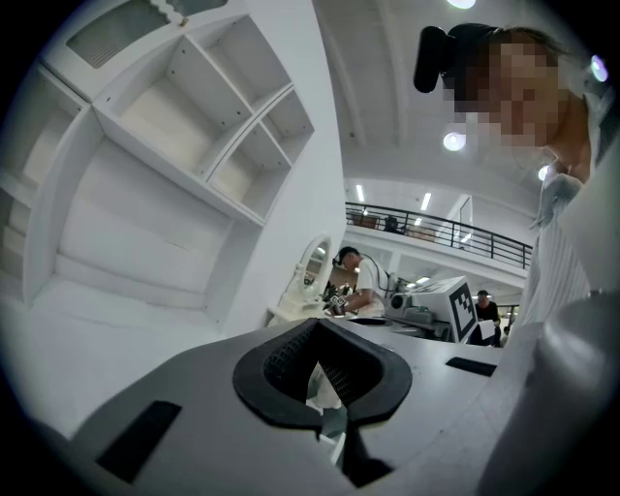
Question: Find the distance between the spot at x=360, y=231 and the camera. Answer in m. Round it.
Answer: ~4.18m.

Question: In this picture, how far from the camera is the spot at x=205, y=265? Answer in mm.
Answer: ~638mm.

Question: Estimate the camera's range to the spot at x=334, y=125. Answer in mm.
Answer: ~1386mm.

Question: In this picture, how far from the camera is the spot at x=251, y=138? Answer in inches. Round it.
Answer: ~21in.

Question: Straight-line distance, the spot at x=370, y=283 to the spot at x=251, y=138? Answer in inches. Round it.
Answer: ~45in.

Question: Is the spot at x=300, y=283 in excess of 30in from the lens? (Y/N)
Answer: Y.

